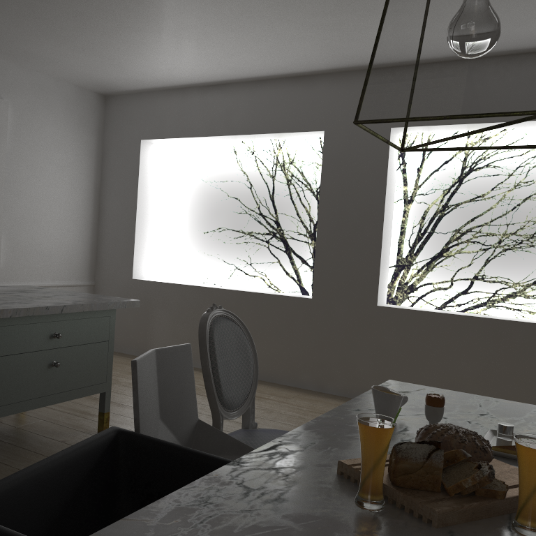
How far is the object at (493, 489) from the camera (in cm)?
117.5
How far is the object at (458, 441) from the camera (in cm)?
135.0
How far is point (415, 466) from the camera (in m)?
1.15
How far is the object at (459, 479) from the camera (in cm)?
116.7
